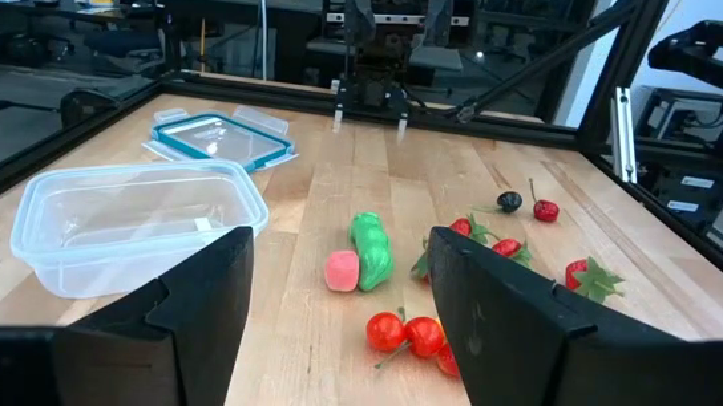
Operator: What translation, sideways and vertical only, points the jaws at the strawberry at (x=590, y=280)?
Robot: right 0.223 metres / down 0.147 metres
Operator: Looking at the gripper, is the green pea pod at (x=370, y=238) off to its left or its right?
Robot: right
Operator: Please report the distance between the lens and the green pea pod at (x=370, y=238).
Robot: 0.361 metres
Operator: How far must the end effector move forward until its tips are level with the strawberry at (x=590, y=280)?
Robot: 0.201 metres
